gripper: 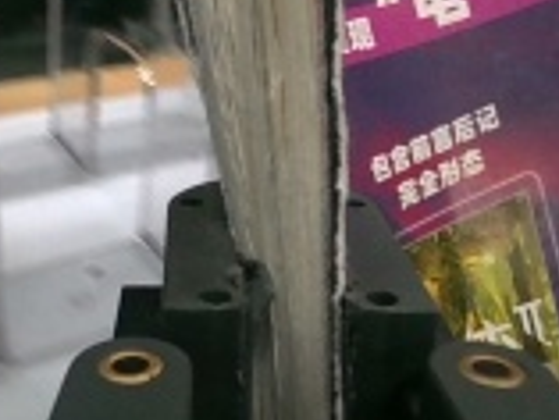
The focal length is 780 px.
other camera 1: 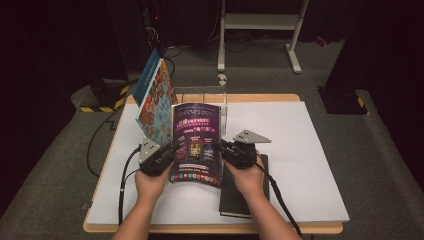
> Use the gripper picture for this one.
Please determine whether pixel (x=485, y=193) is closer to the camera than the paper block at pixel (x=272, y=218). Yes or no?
No.
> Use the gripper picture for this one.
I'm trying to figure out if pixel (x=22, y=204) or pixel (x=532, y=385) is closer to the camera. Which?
Pixel (x=532, y=385).
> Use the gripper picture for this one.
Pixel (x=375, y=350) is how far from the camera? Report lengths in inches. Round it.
Approx. 3 in.
